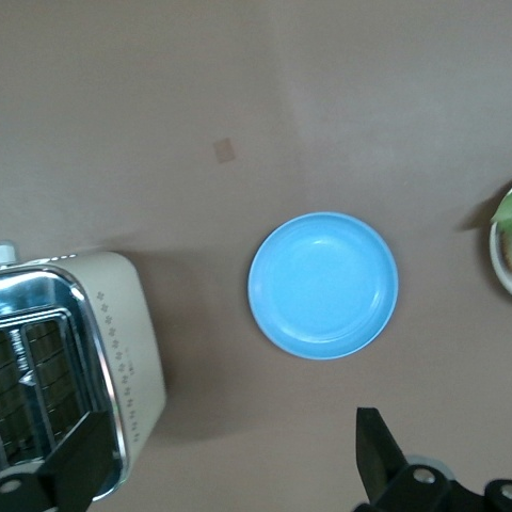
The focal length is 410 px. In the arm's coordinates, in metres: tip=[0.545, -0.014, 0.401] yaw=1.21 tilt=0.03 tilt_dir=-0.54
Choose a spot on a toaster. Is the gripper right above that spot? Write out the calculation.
Toaster: at (49, 336)
Going straight down, the gripper lands at: (256, 272)
Gap right in the image ≈ -0.211 m
Gap up in the image ≈ -0.041 m
Image right, in the arm's axes = (cos(yaw), sin(yaw)) = (cos(1.21), sin(1.21)) = (0.353, 0.936)
Image up, in the arm's axes = (-sin(yaw), cos(yaw)) = (-0.936, 0.353)
Move = gap right · image right + gap up · image up = -0.211 · (0.353, 0.936) + (-0.041) · (-0.936, 0.353) = (-0.036, -0.212) m
Goal = tip + move = (0.545, -0.014) + (-0.036, -0.212) = (0.509, -0.226) m
Distance to move = √((-0.036)² + (-0.212)²) = 0.215 m
Lined up (within 0.02 m)? 0.215 ≥ 0.02, so no
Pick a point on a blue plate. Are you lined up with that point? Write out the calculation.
Blue plate: at (324, 280)
Going straight down, the gripper lands at: (256, 272)
Gap right in the image ≈ 0.093 m
Gap up in the image ≈ -0.013 m
Image right, in the arm's axes = (cos(yaw), sin(yaw)) = (cos(1.21), sin(1.21)) = (0.353, 0.936)
Image up, in the arm's axes = (-sin(yaw), cos(yaw)) = (-0.936, 0.353)
Move = gap right · image right + gap up · image up = 0.093 · (0.353, 0.936) + (-0.013) · (-0.936, 0.353) = (0.045, 0.082) m
Goal = tip + move = (0.545, -0.014) + (0.045, 0.082) = (0.590, 0.068) m
Distance to move = √(0.045² + 0.082²) = 0.094 m
Lined up (within 0.02 m)? 0.094 ≥ 0.02, so no
